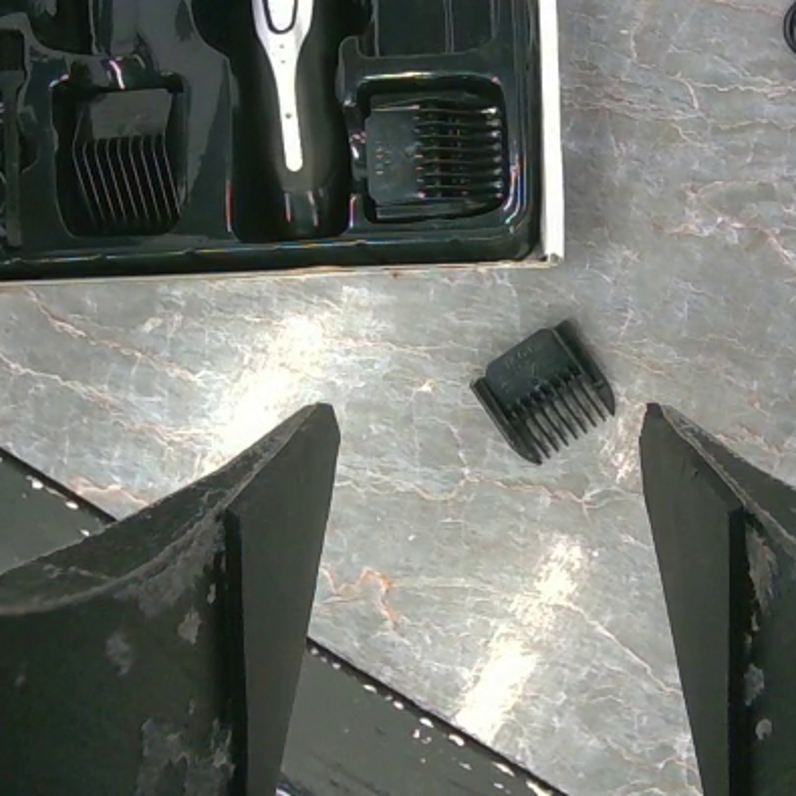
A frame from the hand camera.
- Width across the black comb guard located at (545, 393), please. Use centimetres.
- About 4.8 centimetres.
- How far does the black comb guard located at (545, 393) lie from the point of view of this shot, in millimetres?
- About 331 millimetres.
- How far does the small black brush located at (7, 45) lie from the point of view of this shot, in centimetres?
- About 30.1 centimetres.
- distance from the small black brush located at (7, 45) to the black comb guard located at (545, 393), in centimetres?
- About 25.2 centimetres.
